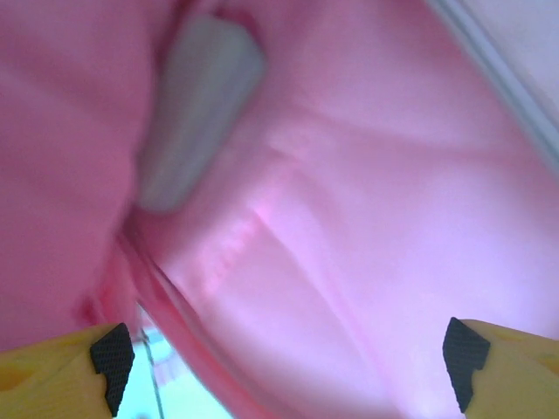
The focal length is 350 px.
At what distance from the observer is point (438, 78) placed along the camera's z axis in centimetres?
21.4

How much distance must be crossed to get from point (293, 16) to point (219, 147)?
4.48 inches

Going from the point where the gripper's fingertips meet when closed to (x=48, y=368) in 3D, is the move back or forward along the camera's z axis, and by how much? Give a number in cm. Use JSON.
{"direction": "back", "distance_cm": 2.6}

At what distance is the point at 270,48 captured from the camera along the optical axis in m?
0.267

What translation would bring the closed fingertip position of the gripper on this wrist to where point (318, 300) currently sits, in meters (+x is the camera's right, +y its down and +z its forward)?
(0.025, 0.026, 0.144)

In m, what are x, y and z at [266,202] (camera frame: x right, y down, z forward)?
(-0.009, -0.008, 0.261)

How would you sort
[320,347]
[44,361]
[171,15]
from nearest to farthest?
[44,361], [320,347], [171,15]

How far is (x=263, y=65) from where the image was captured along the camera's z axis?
0.884 ft

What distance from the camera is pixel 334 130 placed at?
0.796 ft

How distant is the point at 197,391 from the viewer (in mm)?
328

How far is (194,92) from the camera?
0.912 feet

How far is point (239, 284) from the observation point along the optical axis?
0.861 ft

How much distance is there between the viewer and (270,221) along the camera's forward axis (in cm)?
25.8

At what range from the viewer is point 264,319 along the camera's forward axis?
0.250 metres

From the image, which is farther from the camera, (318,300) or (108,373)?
(318,300)

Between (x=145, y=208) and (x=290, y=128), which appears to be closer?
(x=290, y=128)

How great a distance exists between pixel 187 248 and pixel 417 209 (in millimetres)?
176

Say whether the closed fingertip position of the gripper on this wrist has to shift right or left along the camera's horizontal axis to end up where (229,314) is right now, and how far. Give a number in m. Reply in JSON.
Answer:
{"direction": "left", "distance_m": 0.040}

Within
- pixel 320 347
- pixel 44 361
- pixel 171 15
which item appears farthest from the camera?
pixel 171 15

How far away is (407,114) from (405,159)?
0.029m

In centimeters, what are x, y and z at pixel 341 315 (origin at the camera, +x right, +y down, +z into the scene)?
(4.2, 6.8, 22.9)

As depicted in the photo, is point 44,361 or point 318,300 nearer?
point 44,361

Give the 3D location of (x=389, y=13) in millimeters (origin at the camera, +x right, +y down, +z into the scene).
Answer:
(72, -132, 226)

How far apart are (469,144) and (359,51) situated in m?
0.096

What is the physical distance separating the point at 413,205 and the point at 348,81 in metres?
0.096

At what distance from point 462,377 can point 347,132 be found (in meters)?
0.182

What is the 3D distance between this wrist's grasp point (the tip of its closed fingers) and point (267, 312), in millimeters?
162
